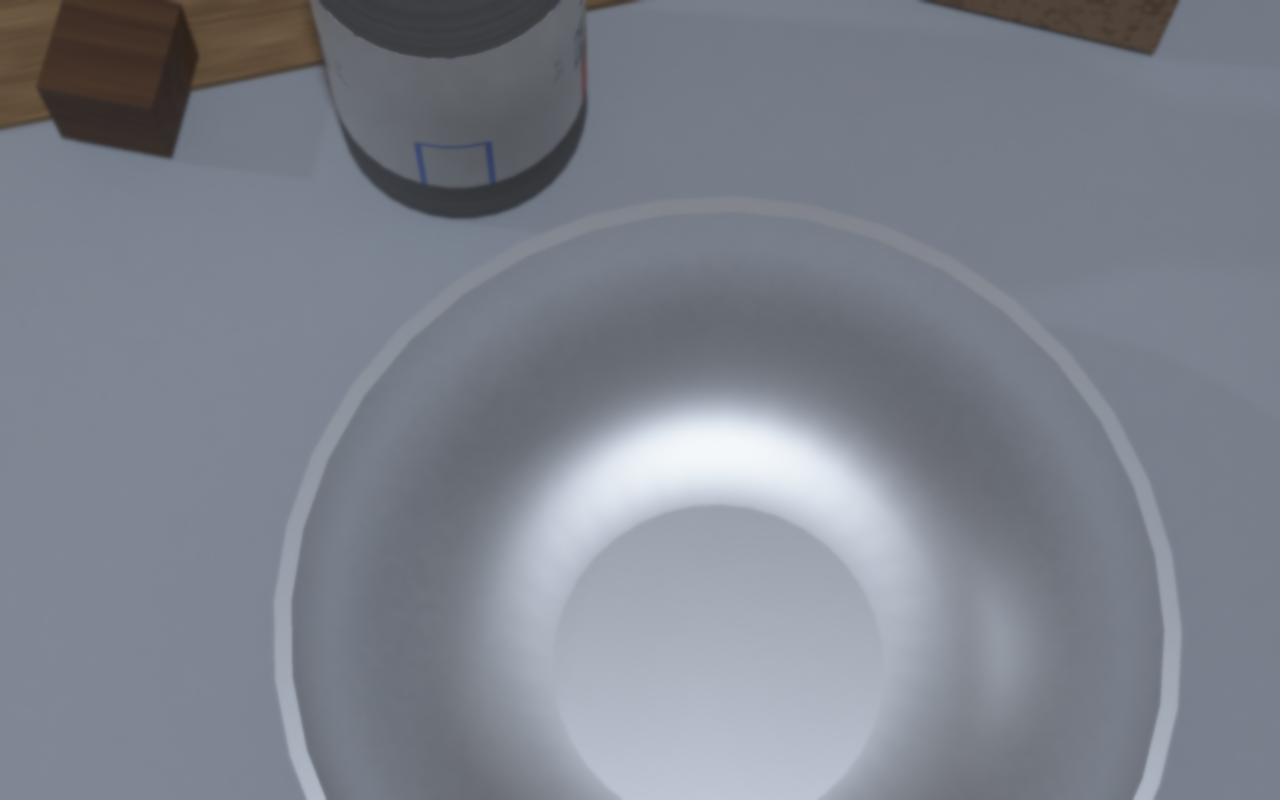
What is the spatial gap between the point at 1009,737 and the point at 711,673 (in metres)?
0.06

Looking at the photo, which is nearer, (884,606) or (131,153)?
(884,606)

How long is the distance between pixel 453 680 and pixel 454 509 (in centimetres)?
3.2

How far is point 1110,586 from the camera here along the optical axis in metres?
0.45

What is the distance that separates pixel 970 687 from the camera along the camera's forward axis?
1.529 feet

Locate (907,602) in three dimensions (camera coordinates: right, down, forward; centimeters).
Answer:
(5.1, 3.8, 47.3)

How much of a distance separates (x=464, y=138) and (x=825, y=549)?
4.08 inches

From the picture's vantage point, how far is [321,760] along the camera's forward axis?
16.99 inches

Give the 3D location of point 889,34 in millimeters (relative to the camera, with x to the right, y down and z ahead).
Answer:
(52, -75, 516)

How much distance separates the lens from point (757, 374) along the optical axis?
1.574 ft

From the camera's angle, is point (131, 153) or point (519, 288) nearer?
point (519, 288)

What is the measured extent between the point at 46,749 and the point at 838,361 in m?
0.17

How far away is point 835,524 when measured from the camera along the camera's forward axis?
47.8 centimetres

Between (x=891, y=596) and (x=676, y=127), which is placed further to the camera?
(x=676, y=127)

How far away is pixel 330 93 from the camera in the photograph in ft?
1.67

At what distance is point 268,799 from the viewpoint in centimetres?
46.5

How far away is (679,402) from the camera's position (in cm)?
48.1

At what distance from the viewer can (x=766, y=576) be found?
47.5 cm

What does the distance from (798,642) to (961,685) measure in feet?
0.10

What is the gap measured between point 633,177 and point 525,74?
62mm

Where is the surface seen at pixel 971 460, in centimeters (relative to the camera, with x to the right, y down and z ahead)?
(6.2, 1.1, 47.1)
